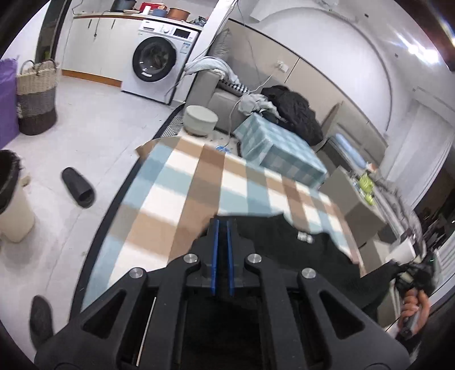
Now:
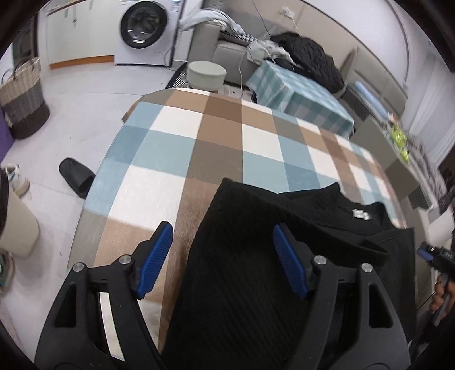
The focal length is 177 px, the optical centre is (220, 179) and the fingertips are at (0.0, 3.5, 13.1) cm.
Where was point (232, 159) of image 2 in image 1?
[214, 190]
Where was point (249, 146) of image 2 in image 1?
[226, 184]
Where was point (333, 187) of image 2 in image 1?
[279, 217]
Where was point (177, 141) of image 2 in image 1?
[182, 174]
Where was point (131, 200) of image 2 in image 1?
[155, 202]
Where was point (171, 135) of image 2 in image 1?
[178, 169]
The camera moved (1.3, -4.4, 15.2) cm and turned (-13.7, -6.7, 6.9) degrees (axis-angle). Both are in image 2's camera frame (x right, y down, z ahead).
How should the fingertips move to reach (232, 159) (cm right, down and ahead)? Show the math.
In image 1: (214, 190)
Lens distortion: small
With the camera's turn undone = (214, 190) rotated by (13.7, 6.7, -6.9) degrees = (234, 147)
Parallax in y = 147 - 159 = -12 px
Pixels from centre = 147 - 179 = -32 px
Depth = (focal length * move down - pixels from centre * move ahead) / parallax = (177 * (-4.4) - (-32) * 15.2) / (-12) = (-778.8 - (-486.4)) / (-12) = -292.4 / (-12) = 24.4 cm
Right of the camera = (x - centre x) * depth / focal length = (232 - 220) * 24.4 / 177 = 1.7 cm
Down from the camera = (y - centre y) * depth / focal length = (159 - 179) * 24.4 / 177 = -2.8 cm
Offset = (right, down, depth) - fingertips = (1.7, -2.8, 24.4) - (0.0, 3.5, 13.1) = (1.7, -6.3, 11.3) cm
Between the fingers? no
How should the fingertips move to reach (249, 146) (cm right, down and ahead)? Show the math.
In image 1: (226, 184)
Lens distortion: small
With the camera's turn undone = (226, 184) rotated by (13.7, 6.7, -6.9) degrees = (245, 139)
Parallax in y = 139 - 146 = -7 px, too small to triangulate
Depth by eye ≈ 26.5 cm
Right of the camera = (x - centre x) * depth / focal length = (249 - 220) * 26.5 / 177 = 4.3 cm
Down from the camera = (y - centre y) * depth / focal length = (146 - 179) * 26.5 / 177 = -4.9 cm
Offset = (right, down, depth) - fingertips = (4.3, -4.9, 26.5) - (0.0, 3.5, 13.1) = (4.3, -8.4, 13.4) cm
Between the fingers? no
